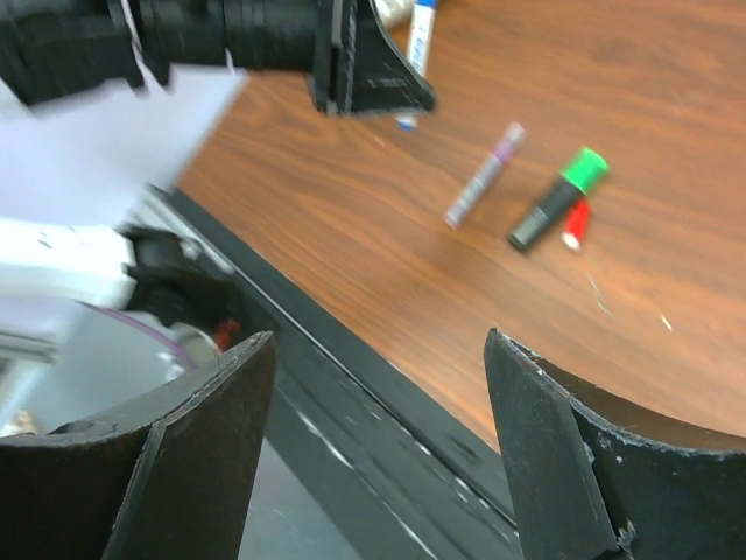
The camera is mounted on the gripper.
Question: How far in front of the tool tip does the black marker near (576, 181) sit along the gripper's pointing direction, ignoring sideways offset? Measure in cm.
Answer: Approximately 24.5 centimetres.

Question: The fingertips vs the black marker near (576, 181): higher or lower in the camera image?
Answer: The fingertips are lower in the camera image.

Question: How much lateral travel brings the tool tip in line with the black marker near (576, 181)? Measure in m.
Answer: Approximately 0.171 metres right.

